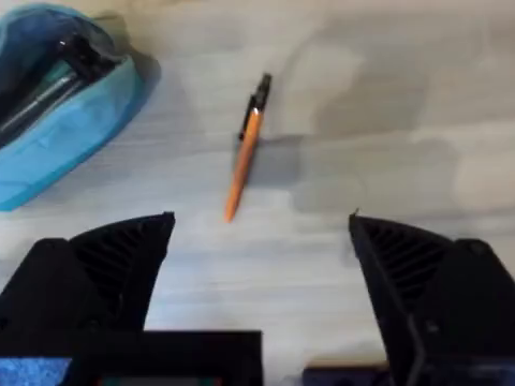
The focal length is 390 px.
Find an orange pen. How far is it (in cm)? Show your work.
Location: (258, 100)
Opposite edges: (228, 221), (264, 74)
Apparent size = sqrt((264 - 228)^2 + (221 - 74)^2) = 151 px
Real size ≈ 14.2 cm
Depth = focal length * real size / apparent size = 390 * 14.2 / 151 = 36.7 cm
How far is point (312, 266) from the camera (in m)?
0.387
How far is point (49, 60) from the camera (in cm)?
33.8
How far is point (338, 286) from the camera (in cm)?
38.9
